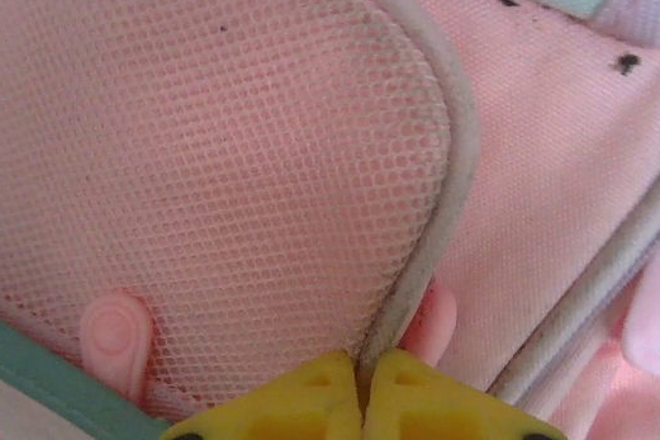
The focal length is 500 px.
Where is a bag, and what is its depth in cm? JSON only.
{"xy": [227, 102], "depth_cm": 9.1}
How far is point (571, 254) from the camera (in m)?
0.10
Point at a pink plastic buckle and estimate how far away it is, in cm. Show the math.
Pixel: (117, 323)
Opposite edges: (80, 339), (149, 352)
Apparent span = sqrt((149 - 80)^2 + (352 - 339)^2) = 70 px
Physical span ≈ 1.5 cm
Distance from the camera = focal length * physical span / apparent span = 500 * 1.5 / 70 = 10.7 cm
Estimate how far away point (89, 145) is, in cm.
9.6
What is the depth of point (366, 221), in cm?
8.8
